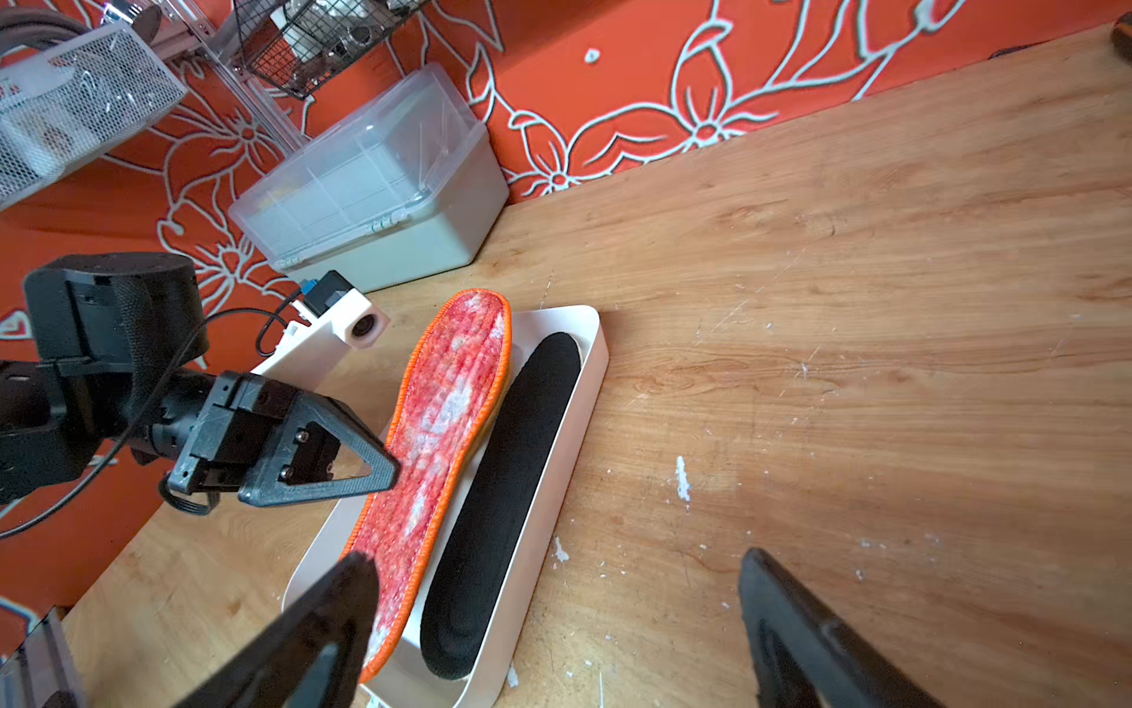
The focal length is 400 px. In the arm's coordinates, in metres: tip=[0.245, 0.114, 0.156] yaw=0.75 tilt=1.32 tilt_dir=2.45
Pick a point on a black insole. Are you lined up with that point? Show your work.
Black insole: pixel (507, 485)
Where the gripper would land if lowered straight down: (695, 687)
Offset right in the image ≈ -0.099 m
Offset up in the image ≈ 0.105 m
Image right, in the arm's axes = (cos(yaw), sin(yaw)) = (cos(0.75), sin(0.75)) = (0.732, 0.682)
Image up, in the arm's axes = (-sin(yaw), cos(yaw)) = (-0.682, 0.732)
Move = offset right × image right + offset up × image up = -0.099 × (0.732, 0.682) + 0.105 × (-0.682, 0.732) = (-0.144, 0.009) m
New position = tip + move = (0.245, 0.114) + (-0.144, 0.009) = (0.101, 0.123) m
Length of the move = √((-0.144)² + 0.009²) = 0.144 m
Lined up (within 0.02 m)? 0.144 ≥ 0.02, so no
